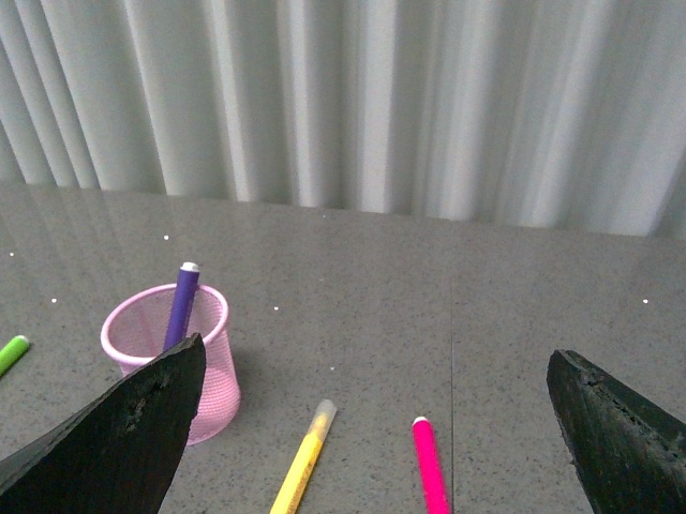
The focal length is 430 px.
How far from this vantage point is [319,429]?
329 millimetres

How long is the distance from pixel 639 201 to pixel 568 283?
0.202 m

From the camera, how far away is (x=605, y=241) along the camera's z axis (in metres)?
0.612

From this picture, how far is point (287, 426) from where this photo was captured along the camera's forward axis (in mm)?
342

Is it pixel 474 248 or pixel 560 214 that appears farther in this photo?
pixel 560 214

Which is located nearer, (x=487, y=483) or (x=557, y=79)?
(x=487, y=483)

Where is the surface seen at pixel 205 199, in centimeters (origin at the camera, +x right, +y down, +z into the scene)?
(-23.5, -10.7, 72.7)

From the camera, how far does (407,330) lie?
0.441 metres

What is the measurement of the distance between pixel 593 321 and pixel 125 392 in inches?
19.24

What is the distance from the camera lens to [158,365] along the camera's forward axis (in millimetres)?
84

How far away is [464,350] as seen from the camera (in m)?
0.416

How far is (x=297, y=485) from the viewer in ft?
0.946

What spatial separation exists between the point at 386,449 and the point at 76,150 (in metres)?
0.748

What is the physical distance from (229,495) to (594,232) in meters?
0.606

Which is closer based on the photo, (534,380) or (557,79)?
(534,380)

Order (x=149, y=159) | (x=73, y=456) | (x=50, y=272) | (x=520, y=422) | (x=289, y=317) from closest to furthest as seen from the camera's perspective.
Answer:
(x=73, y=456), (x=520, y=422), (x=289, y=317), (x=50, y=272), (x=149, y=159)

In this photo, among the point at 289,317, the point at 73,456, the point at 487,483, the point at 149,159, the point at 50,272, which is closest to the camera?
the point at 73,456

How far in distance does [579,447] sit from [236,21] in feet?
2.171

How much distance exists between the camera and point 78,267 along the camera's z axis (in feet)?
1.806

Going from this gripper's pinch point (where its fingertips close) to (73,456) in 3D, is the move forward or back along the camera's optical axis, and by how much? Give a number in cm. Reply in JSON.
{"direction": "back", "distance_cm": 3.7}

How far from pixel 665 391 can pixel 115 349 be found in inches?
17.71

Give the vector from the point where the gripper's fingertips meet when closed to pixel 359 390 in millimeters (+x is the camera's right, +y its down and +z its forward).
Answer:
(7, 90, 274)

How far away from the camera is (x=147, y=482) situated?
0.077 metres

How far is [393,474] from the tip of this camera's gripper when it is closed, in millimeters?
246

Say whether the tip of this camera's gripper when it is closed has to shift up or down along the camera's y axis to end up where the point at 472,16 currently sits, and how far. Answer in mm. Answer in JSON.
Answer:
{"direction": "up", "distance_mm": 336}

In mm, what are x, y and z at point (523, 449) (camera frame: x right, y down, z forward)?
(138, 144, 324)

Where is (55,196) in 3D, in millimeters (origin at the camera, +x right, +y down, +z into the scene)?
(-502, -115, 737)
